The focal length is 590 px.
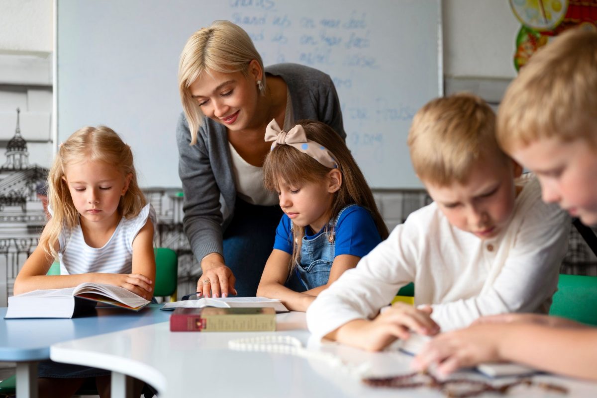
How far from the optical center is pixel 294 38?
9.93ft

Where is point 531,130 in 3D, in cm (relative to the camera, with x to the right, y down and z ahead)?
(29, -9, 73)

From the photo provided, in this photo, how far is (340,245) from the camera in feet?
5.04

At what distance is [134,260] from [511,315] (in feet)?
3.72

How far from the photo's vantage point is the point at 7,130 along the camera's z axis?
9.07 feet

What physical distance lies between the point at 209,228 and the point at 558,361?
139 centimetres

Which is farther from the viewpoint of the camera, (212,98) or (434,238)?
(212,98)

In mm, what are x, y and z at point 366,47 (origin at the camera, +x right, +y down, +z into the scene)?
(367, -811, 3139)

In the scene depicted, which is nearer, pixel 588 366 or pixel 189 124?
pixel 588 366

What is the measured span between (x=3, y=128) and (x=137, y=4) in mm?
873

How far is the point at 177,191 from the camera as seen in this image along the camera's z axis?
9.61 ft

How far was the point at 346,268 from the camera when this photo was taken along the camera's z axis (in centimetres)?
149

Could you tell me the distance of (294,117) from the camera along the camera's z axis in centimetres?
191

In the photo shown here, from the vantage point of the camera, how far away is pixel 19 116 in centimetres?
277

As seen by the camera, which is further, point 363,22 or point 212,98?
point 363,22

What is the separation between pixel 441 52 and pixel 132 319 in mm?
2538

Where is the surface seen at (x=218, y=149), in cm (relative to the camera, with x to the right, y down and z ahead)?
(-27, -16, 194)

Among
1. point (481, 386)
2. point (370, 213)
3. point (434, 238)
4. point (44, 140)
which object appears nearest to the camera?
point (481, 386)

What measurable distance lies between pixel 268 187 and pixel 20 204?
5.37 feet

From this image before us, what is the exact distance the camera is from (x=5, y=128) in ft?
9.07

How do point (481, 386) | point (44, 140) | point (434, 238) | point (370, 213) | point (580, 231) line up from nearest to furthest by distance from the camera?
point (481, 386) < point (434, 238) < point (580, 231) < point (370, 213) < point (44, 140)

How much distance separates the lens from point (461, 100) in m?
0.93

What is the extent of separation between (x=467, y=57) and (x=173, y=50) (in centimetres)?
164
